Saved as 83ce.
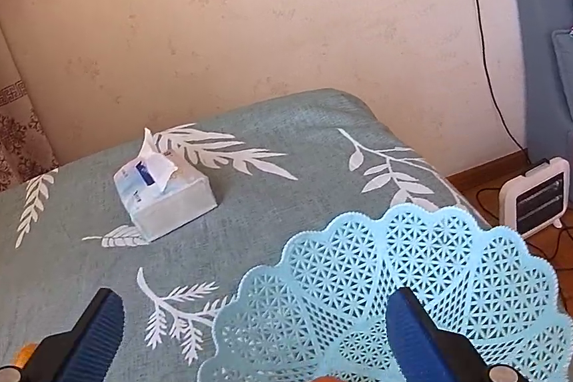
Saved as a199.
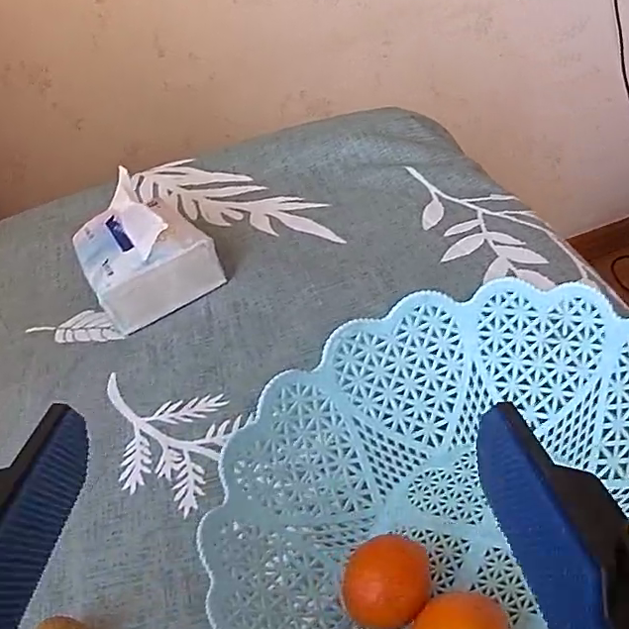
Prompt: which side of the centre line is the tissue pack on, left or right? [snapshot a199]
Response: left

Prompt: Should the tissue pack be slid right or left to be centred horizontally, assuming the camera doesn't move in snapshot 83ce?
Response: right

